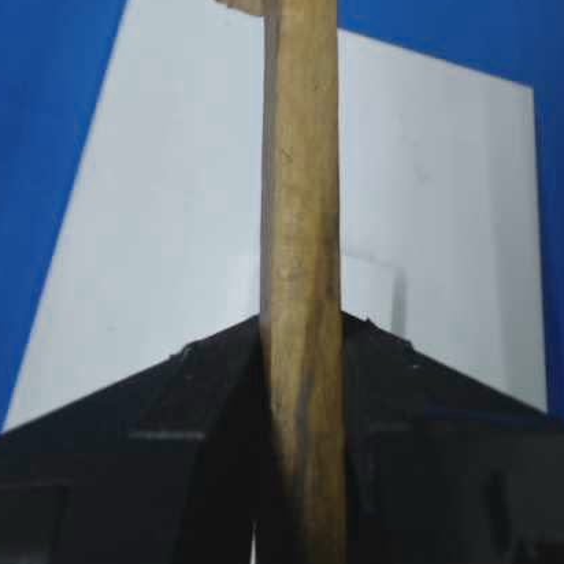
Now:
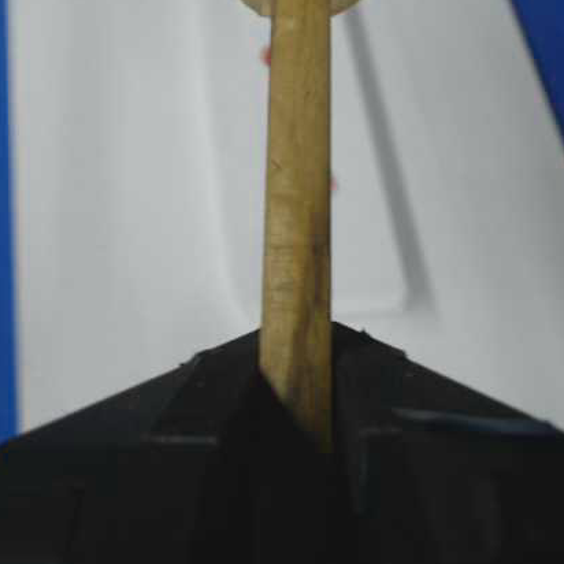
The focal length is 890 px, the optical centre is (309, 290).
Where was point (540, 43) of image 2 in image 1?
hidden
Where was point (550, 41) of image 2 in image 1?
hidden
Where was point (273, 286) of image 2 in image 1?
moved
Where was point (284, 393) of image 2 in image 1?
moved
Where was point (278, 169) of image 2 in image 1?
moved
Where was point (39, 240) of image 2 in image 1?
out of view
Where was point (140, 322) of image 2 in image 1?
out of view
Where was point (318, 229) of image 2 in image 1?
moved
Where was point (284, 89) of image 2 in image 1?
moved
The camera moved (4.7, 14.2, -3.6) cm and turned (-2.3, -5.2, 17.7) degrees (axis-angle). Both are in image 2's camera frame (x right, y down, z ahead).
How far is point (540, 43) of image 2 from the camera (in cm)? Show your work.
Same point in image 1: hidden, so can't triangulate
Depth by eye ≈ 41.6 cm
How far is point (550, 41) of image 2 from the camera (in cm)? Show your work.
Same point in image 1: hidden, so can't triangulate
Depth by eye ≈ 41.7 cm
